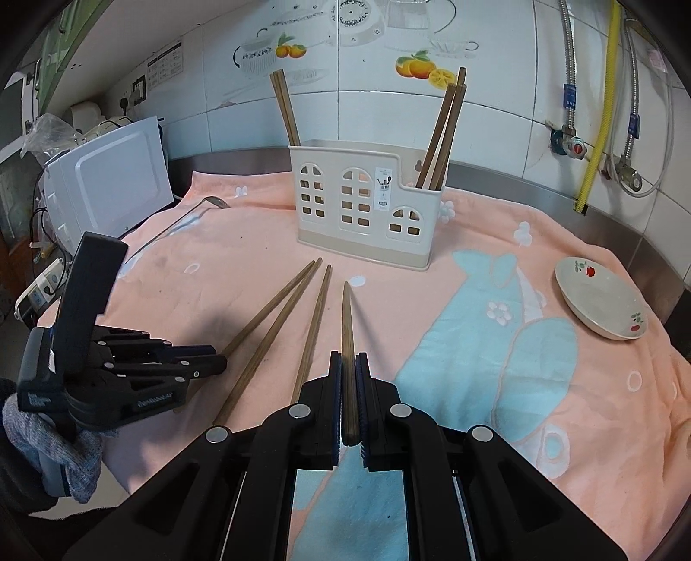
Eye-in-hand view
viewer distance to pixel (377, 240) (centimetres) = 33
camera-to-pixel (153, 359) distance (centimetres) = 17
pixel (356, 78) farther than pixel (156, 435) by (centimetres) = 18
estimated depth of pixel (228, 175) (centimetres) = 51
estimated depth of pixel (249, 345) (centimetres) = 24
camera range to pixel (429, 512) (centimetres) = 4
